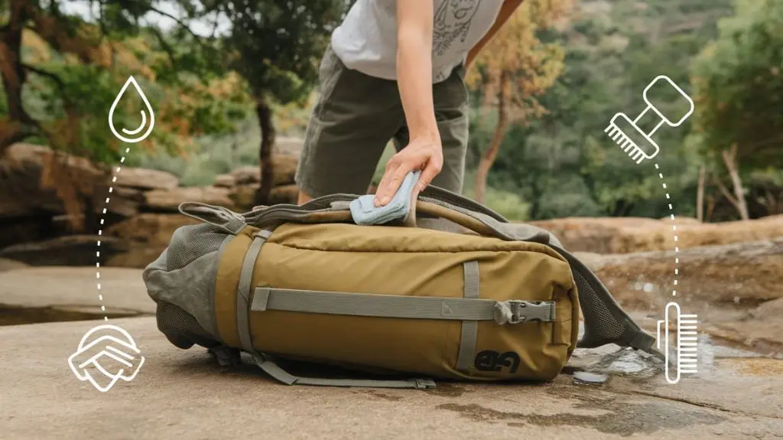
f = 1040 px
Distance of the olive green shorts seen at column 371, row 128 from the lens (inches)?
79.1 inches
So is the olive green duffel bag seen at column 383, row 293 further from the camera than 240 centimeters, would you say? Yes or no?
No
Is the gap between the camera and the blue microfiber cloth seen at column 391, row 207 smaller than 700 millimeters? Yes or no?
No
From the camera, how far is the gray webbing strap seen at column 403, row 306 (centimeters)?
148.5 centimeters
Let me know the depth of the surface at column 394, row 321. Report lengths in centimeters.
148.6 centimeters
